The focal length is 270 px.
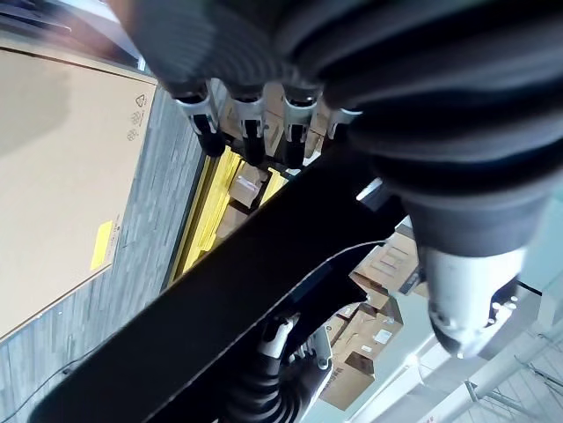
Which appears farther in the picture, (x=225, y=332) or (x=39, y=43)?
(x=39, y=43)

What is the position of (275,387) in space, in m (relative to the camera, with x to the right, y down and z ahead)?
(-0.009, 0.125, 0.214)

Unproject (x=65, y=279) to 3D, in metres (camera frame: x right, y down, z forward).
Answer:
(-0.413, 0.098, 0.514)

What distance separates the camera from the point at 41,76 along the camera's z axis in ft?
0.928

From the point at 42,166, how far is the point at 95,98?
10.8 cm

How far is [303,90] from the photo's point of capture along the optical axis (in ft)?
0.337

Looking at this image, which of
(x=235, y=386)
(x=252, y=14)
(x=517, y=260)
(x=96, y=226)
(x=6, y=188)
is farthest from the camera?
(x=96, y=226)

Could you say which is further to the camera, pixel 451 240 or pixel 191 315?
pixel 191 315

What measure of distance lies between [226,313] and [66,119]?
14.76 inches

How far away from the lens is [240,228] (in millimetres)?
124

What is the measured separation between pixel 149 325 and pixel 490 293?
12.1 centimetres

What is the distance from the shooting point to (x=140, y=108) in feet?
1.488

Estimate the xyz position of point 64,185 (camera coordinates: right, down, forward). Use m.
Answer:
(-0.314, -0.059, 0.389)

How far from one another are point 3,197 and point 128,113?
20.4 centimetres

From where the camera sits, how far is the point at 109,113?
0.396 metres

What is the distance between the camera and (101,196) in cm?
47.9

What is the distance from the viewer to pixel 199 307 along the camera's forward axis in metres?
0.113

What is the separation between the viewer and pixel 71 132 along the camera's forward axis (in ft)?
1.164

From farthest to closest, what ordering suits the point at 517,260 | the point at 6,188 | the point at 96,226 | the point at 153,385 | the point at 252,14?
the point at 96,226 > the point at 6,188 > the point at 153,385 > the point at 517,260 > the point at 252,14

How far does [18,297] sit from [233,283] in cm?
50.3

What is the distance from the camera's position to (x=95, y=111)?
37.1 centimetres

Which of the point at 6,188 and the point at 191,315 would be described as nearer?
the point at 191,315
